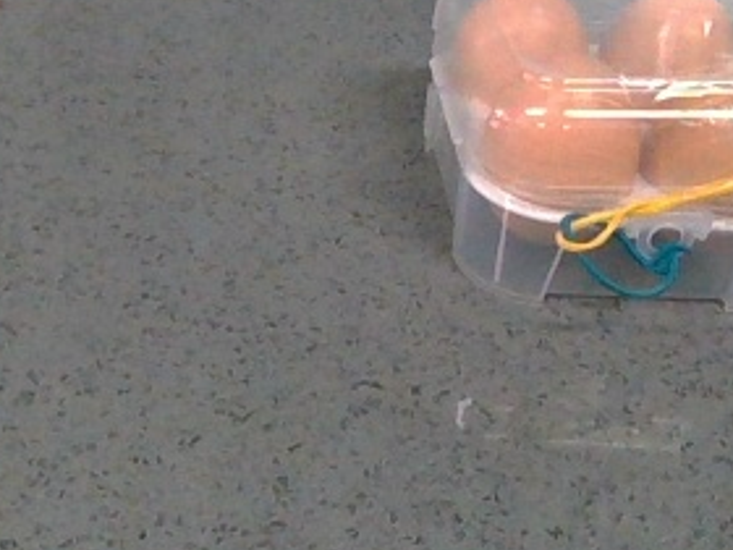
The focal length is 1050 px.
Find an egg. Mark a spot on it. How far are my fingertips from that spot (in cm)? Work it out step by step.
Where the fingertips would meet: pixel (344, 364), depth ≈ 10.2 cm
Egg: pixel (524, 24), depth ≈ 29.6 cm
Ahead = object depth − fingertip depth = 29.6 − 10.2 = 19.4 cm
Right of the fingertips ≈ 6.8 cm
Down from the fingertips ≈ -5.5 cm
Straight-line distance = √(ahead² + right² + down²) = √(19.4² + 6.8² + (-5.5)²) = 21.3 cm
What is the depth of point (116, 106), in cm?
36.6
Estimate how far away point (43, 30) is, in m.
0.413
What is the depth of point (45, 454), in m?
0.234
